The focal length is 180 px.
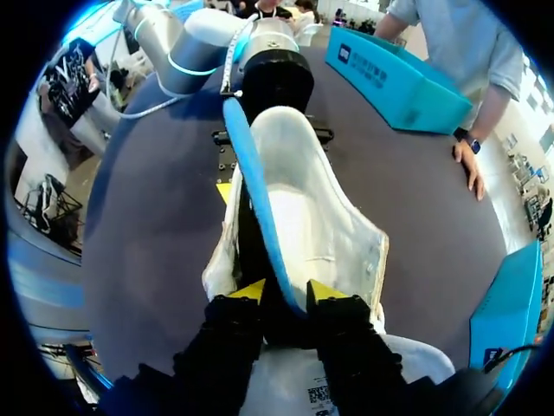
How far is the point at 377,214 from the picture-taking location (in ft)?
0.730

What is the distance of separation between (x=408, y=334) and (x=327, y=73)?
1.947 feet

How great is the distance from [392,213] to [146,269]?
0.334 meters

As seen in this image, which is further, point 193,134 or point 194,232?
point 193,134

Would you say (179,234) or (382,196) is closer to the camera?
(179,234)

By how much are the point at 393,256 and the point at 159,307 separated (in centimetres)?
29.5

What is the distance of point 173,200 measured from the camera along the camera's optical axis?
207mm

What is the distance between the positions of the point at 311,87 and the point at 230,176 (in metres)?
0.115

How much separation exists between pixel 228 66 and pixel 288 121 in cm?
17.4

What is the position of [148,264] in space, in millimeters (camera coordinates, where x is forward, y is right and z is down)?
(171, -176, 64)

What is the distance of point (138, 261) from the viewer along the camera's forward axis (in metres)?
0.170

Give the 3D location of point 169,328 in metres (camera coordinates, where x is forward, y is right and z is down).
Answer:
(0.144, -0.139, 0.134)

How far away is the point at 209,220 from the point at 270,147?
0.384ft

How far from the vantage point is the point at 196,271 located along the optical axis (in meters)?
0.177

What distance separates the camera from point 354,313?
0.072 m

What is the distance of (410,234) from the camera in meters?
0.215

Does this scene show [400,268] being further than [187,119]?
No

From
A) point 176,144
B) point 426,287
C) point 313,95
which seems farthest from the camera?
point 313,95

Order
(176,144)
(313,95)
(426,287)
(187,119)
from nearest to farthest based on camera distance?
(426,287) < (176,144) < (187,119) < (313,95)

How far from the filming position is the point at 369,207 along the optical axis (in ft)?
0.740

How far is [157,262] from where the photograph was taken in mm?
174

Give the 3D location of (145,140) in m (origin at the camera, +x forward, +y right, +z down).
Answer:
(0.250, -0.277, -0.139)

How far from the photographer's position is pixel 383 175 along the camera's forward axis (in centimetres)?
25.0
